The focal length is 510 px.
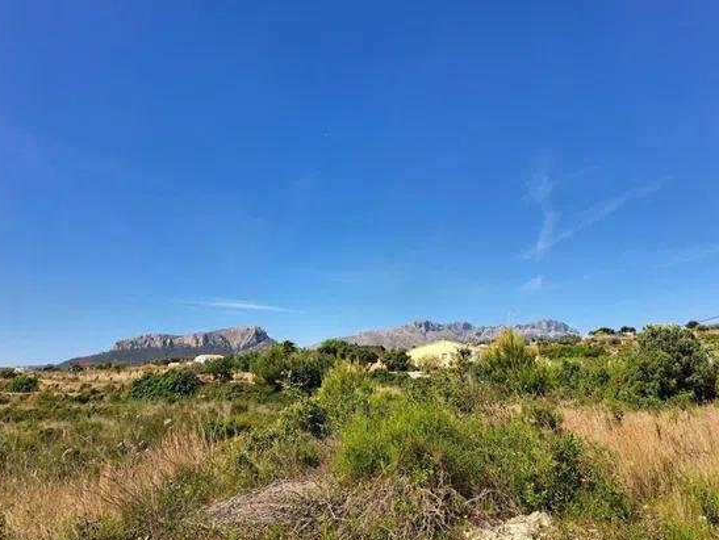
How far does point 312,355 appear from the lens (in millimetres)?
44598

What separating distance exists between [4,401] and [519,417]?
48253mm

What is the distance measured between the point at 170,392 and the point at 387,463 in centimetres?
4073

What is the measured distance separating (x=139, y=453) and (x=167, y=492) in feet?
5.49

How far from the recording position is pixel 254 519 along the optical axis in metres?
4.94

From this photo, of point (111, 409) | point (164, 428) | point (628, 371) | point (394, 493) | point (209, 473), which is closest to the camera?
point (394, 493)

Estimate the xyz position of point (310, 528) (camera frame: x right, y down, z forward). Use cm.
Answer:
(-47, 249, 490)

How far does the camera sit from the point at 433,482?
5.27 meters

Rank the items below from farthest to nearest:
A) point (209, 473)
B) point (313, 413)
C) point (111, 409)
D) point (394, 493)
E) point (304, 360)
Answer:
1. point (304, 360)
2. point (111, 409)
3. point (313, 413)
4. point (209, 473)
5. point (394, 493)

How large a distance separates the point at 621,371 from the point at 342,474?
13.7 metres

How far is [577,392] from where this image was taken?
12600 millimetres

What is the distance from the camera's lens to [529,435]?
6230 mm

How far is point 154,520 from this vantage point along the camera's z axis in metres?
4.98

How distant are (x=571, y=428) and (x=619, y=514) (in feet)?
8.42

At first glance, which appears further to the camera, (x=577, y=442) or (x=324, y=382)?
(x=324, y=382)

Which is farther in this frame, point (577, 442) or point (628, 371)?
point (628, 371)

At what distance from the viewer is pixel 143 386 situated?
147 feet

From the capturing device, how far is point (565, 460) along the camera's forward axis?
5.60 m

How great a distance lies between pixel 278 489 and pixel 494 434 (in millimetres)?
2723

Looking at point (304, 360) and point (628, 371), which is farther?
point (304, 360)

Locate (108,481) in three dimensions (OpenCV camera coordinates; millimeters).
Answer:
(-2734, 2311, 5560)

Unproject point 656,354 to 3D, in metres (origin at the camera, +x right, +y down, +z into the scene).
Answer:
(9.32, 2.66, 16.12)

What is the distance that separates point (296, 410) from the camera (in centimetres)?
871
